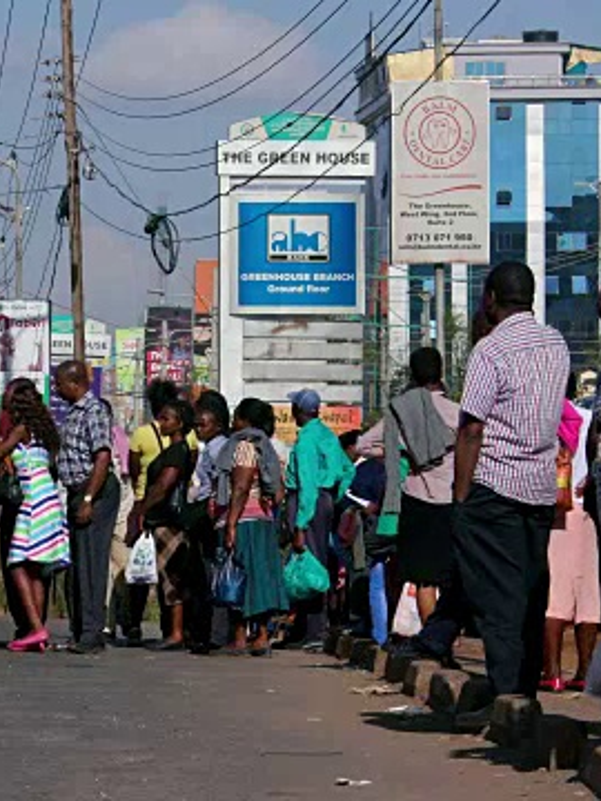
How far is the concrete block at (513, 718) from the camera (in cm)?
982.8
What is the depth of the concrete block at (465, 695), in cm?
1145.7
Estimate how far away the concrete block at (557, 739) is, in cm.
912.5
